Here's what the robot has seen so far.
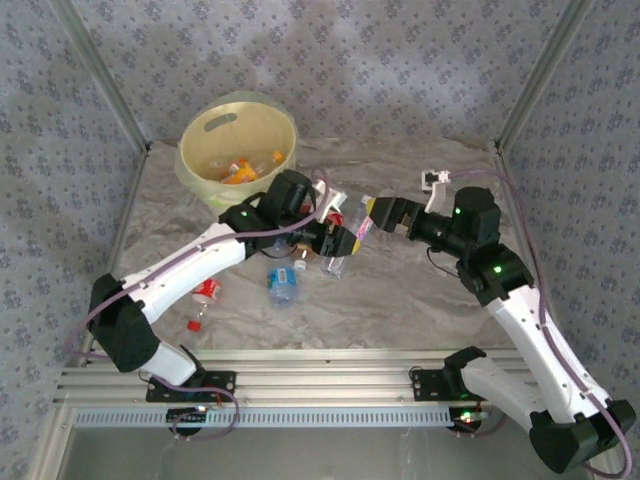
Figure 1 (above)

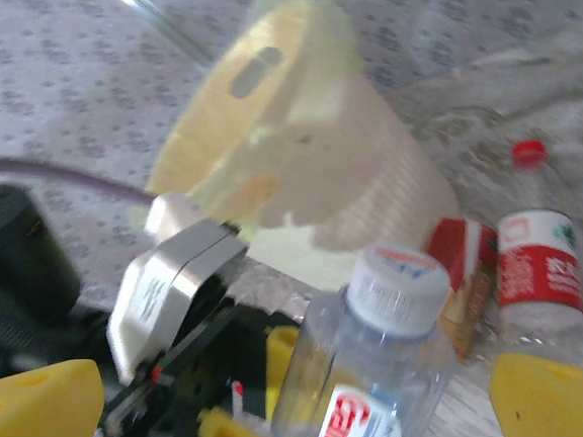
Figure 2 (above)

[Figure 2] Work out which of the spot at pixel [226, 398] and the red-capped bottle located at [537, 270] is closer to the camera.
spot at pixel [226, 398]

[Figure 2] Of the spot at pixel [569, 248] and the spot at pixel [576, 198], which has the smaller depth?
spot at pixel [569, 248]

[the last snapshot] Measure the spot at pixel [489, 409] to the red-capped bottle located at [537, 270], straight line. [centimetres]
13.7

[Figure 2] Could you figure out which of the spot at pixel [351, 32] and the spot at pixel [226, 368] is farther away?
spot at pixel [351, 32]

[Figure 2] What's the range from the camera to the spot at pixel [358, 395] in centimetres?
12.6

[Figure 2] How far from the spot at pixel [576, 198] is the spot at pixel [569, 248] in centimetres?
8.8

